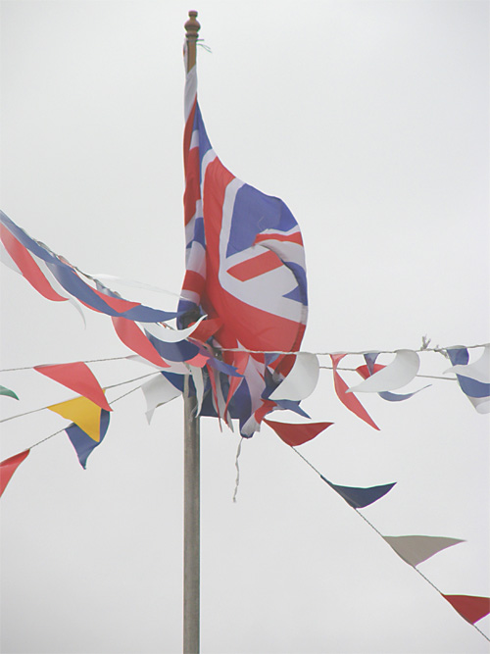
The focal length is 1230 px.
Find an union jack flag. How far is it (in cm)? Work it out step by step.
Position in the image: (240, 277)
Edge pixels: (193, 69), (258, 427)
Size in the image = sqrt((258 - 193)**2 + (427 - 69)**2) = 364 px
Physical size ~ 141.7 cm
Depth = focal length * physical size / size in the image = 1230 * 141.7 / 364 = 478.8 cm
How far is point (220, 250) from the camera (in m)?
4.823
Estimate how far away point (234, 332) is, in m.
4.791
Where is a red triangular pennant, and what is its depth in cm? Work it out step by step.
Position in the image: (76, 380)
Edge pixels: (34, 366), (111, 409)
Size in the image = sqrt((111 - 34)**2 + (409 - 366)**2) = 88 px
Physical size ~ 31.3 cm
Depth = focal length * physical size / size in the image = 1230 * 31.3 / 88 = 437.5 cm
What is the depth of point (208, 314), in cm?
493.7
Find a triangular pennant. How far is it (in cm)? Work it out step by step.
Position in the image: (419, 546)
Edge pixels: (393, 548), (464, 541)
Size in the image = sqrt((464 - 393)**2 + (548 - 541)**2) = 71 px
Physical size ~ 26.2 cm
Depth = focal length * physical size / size in the image = 1230 * 26.2 / 71 = 453.9 cm
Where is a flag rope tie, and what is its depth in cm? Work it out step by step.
Position in the image: (237, 469)
Edge pixels: (234, 501), (242, 436)
Size in the image = sqrt((242 - 234)**2 + (501 - 436)**2) = 65 px
Physical size ~ 24.9 cm
Depth = focal length * physical size / size in the image = 1230 * 24.9 / 65 = 471.2 cm
